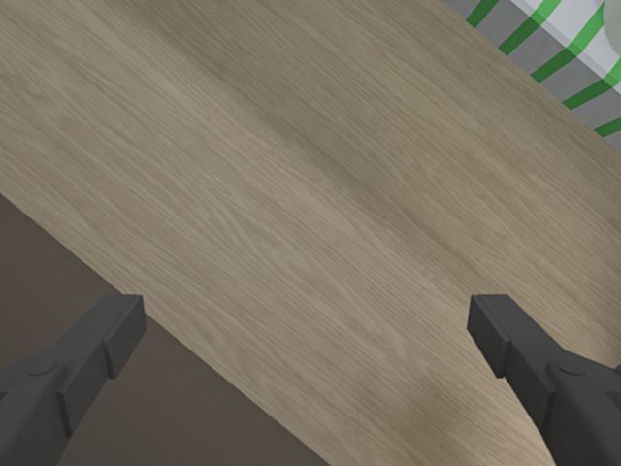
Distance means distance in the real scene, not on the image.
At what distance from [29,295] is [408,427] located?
2.138 ft

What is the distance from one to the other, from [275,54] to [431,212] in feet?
1.378

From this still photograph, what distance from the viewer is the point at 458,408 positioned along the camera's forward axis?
84.6 cm

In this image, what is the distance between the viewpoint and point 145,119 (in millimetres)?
837

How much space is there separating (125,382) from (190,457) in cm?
11.0

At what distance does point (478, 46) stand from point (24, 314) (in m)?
0.892

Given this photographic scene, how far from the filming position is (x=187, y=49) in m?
0.857

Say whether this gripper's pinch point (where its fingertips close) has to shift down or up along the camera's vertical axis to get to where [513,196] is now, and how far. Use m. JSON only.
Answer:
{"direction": "up", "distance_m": 0.092}

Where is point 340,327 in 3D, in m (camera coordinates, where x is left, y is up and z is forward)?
(-0.054, -0.172, 0.838)

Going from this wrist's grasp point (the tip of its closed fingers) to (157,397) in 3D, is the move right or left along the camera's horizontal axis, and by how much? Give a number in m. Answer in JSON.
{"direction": "left", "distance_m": 0.172}

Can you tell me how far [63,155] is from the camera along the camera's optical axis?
81.7cm

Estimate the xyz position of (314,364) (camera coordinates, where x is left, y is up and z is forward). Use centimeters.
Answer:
(-0.8, -23.6, 82.8)

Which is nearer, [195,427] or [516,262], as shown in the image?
[195,427]

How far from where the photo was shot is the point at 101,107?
32.72 inches

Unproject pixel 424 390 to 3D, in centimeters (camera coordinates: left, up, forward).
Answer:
(-20.9, -28.9, 84.3)

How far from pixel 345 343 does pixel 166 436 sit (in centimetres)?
43.5

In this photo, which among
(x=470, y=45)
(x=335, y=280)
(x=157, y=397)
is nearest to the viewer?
(x=157, y=397)

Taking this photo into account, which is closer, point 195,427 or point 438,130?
point 195,427

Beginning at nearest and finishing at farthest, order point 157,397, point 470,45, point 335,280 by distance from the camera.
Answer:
point 157,397 → point 335,280 → point 470,45

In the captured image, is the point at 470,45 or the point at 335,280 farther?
the point at 470,45

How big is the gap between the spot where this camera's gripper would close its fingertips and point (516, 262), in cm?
85.5

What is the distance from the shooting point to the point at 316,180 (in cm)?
85.8

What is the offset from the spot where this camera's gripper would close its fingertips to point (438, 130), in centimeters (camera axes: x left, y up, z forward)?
(-24.8, 21.9, 76.5)

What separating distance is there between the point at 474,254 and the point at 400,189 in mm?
189

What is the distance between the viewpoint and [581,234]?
0.901 metres

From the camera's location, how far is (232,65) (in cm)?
86.2

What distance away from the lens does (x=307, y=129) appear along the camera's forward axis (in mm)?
865
